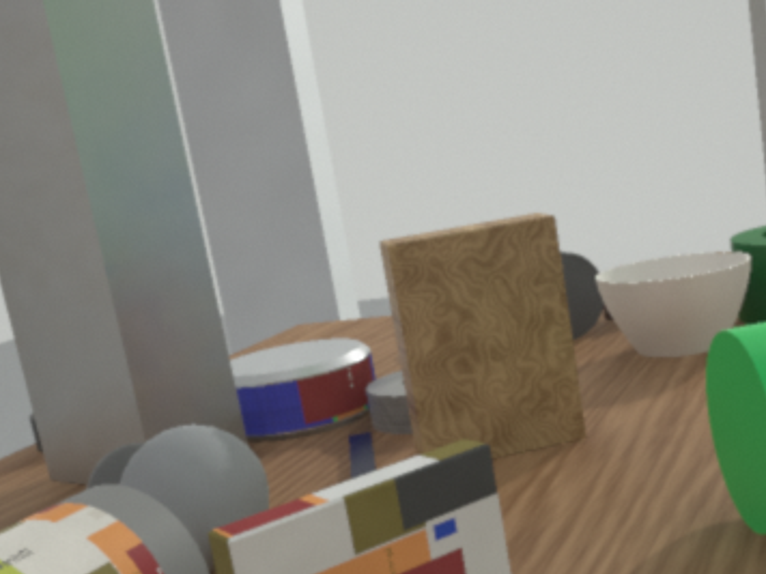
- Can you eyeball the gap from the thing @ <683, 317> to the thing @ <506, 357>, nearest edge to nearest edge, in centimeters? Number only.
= 11
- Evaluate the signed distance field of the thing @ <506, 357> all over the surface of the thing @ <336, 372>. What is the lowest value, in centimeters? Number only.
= 8
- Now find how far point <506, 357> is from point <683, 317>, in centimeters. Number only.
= 16
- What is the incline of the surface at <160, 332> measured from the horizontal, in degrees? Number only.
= 90
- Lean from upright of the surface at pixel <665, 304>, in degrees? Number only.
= 18
